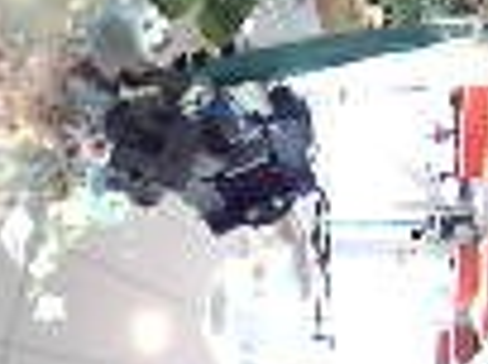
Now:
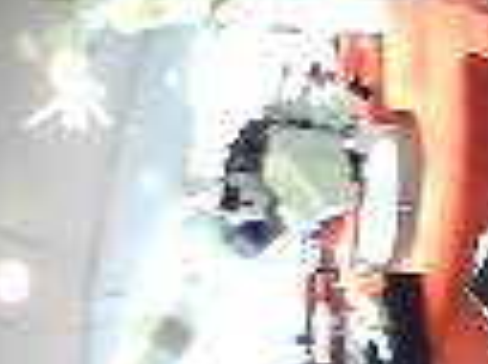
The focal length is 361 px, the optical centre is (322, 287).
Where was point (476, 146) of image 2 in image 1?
out of view
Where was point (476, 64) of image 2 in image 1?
out of view
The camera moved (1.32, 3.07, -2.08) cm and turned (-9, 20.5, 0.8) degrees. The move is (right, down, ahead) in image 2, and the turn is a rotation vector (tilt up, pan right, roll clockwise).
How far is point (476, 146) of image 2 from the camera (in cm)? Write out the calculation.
Match in image 1: out of view, so can't triangulate
Depth by eye ≈ 94.6 cm
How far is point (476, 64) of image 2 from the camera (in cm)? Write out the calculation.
Match in image 1: out of view, so can't triangulate
Depth by eye ≈ 90.2 cm
